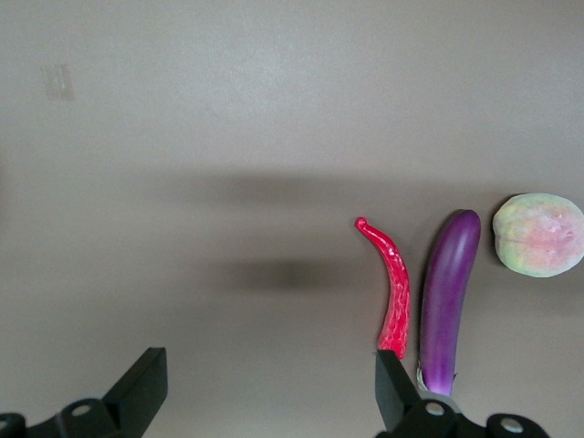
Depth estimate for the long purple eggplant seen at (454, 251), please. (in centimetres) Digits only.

33.4

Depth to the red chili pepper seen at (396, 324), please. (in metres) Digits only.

0.361

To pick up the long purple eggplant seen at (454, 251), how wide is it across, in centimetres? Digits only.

3.7

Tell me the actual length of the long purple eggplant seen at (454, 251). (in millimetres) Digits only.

194

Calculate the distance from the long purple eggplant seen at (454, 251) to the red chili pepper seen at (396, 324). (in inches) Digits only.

3.7

